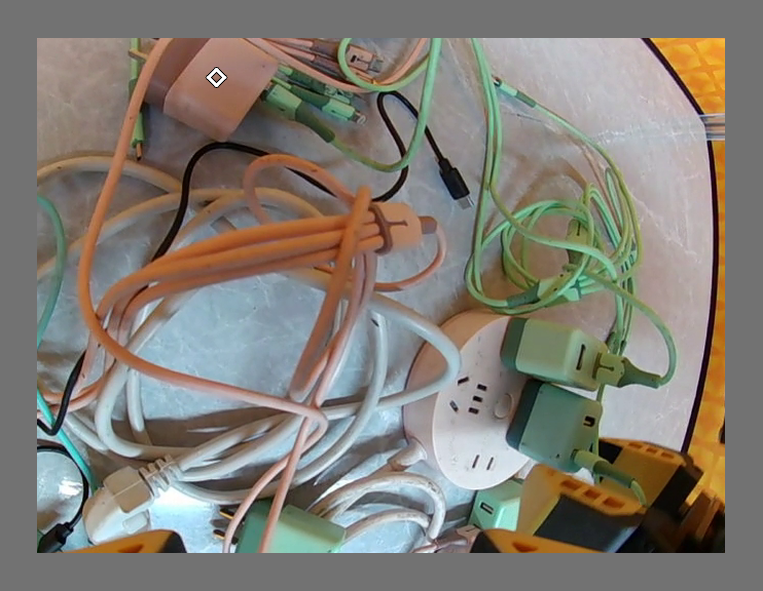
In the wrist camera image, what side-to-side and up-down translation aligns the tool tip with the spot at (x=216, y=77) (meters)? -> Left 0.043 m; up 0.107 m.
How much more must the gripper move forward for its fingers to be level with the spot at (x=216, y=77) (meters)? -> Around 0.115 m.
